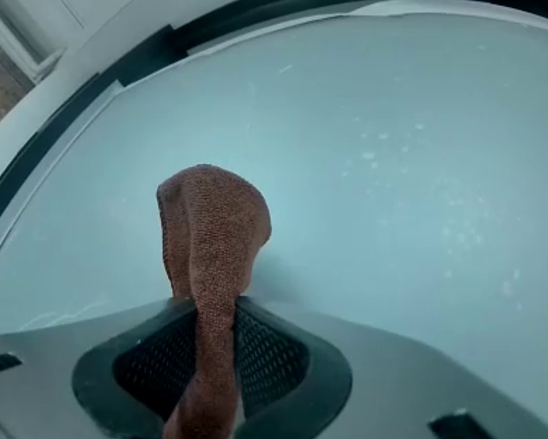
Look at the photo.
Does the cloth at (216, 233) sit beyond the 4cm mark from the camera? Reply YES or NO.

YES.

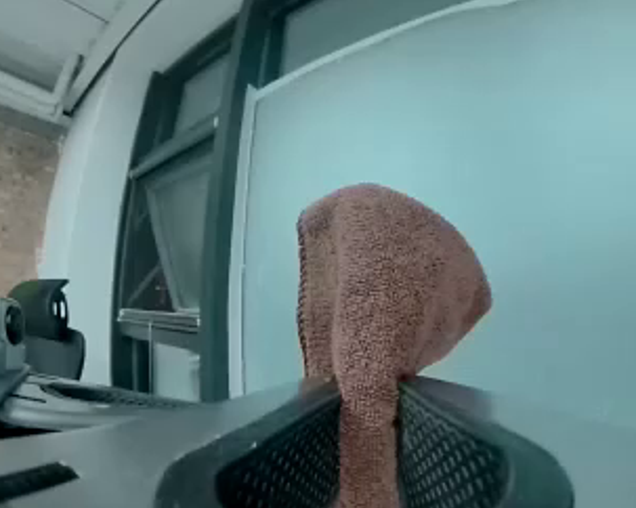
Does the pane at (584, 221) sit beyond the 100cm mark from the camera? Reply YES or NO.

NO.

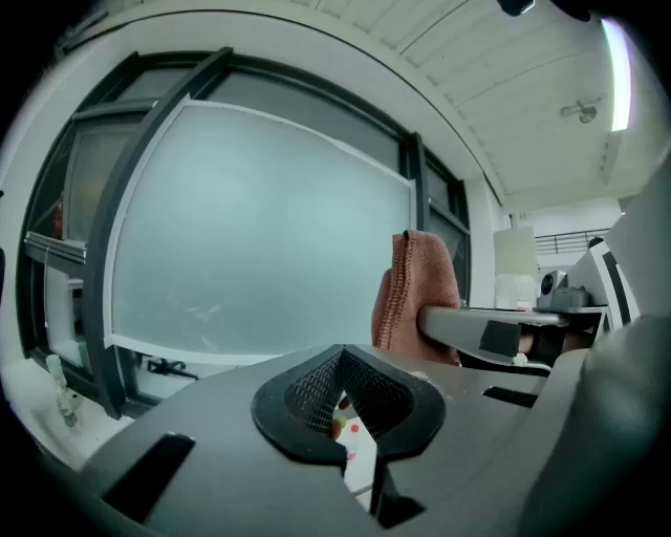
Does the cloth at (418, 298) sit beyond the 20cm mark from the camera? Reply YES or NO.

NO.

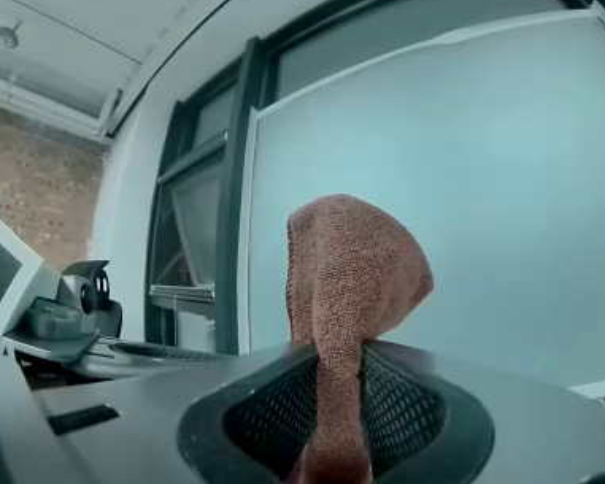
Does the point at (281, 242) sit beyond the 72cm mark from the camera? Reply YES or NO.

YES.

